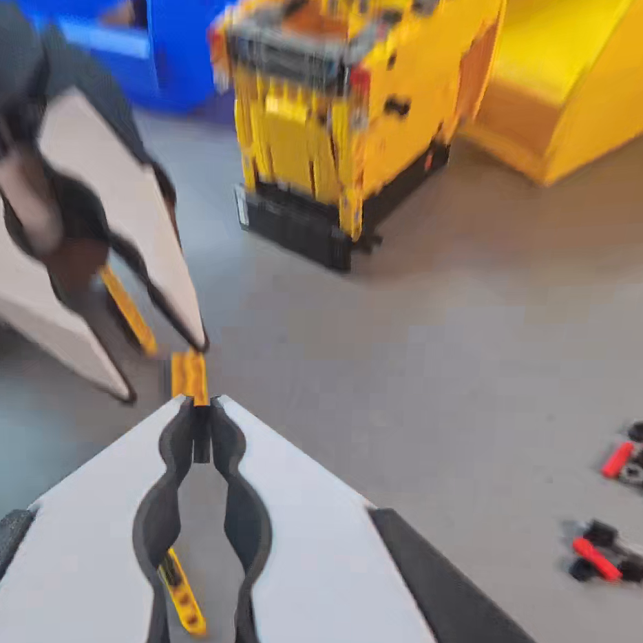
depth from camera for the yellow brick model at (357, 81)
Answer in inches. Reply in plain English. 9.6 inches, roughly.
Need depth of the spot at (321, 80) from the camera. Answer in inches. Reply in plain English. 10.1 inches, roughly.
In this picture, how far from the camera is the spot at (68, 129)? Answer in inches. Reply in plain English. I'd say 8.0 inches.
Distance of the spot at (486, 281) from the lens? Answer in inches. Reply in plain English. Approximately 11.8 inches.
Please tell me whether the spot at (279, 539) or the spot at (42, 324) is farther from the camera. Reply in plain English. Farther: the spot at (42, 324)
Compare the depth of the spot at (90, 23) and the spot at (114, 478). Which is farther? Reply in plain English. The more distant is the spot at (90, 23).
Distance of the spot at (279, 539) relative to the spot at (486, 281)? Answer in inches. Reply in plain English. Looks like 9.2 inches.
